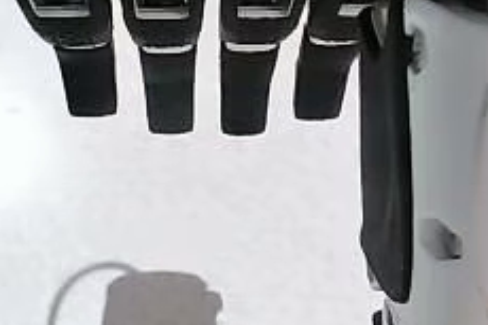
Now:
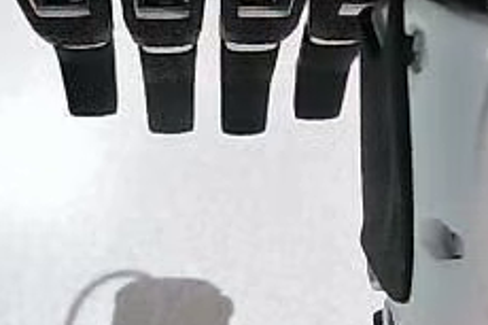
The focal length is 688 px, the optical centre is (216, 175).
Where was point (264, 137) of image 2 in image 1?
hidden
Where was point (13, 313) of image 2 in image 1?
out of view
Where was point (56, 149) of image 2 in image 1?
out of view
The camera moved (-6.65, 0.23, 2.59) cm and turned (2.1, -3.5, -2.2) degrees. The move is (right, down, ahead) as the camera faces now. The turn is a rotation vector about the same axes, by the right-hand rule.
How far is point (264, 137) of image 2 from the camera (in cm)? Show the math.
Match in image 1: hidden, so can't triangulate
Depth by eye: about 64.5 cm
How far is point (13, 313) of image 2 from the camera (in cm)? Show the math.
Match in image 1: out of view, so can't triangulate
Depth by eye: about 55.1 cm
